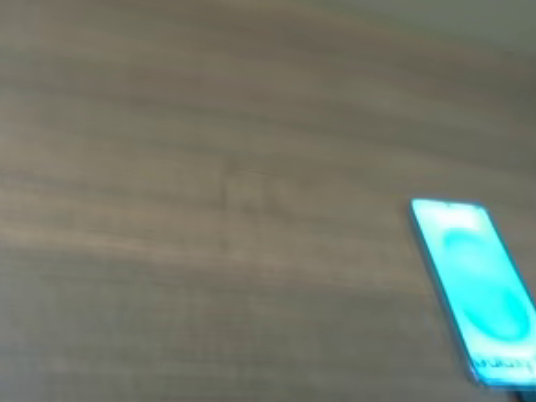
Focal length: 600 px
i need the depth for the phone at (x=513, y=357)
36.8 centimeters.

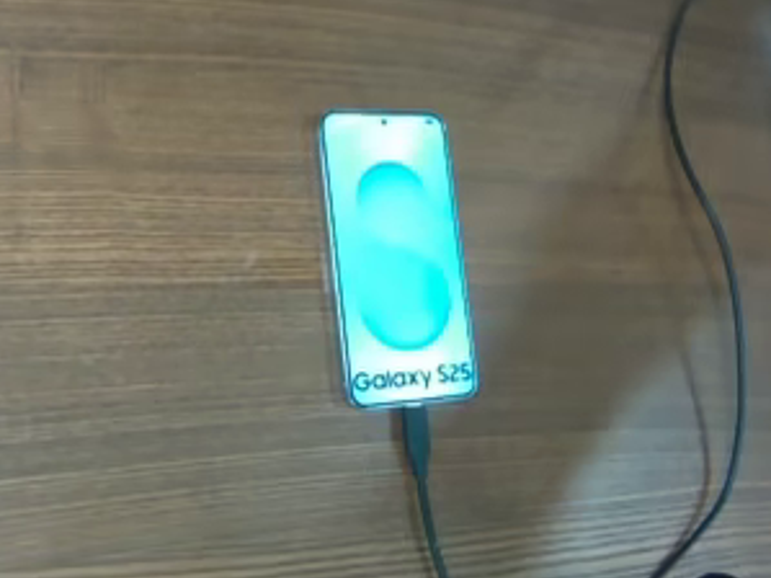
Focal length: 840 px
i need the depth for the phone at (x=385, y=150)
41.9 centimeters.

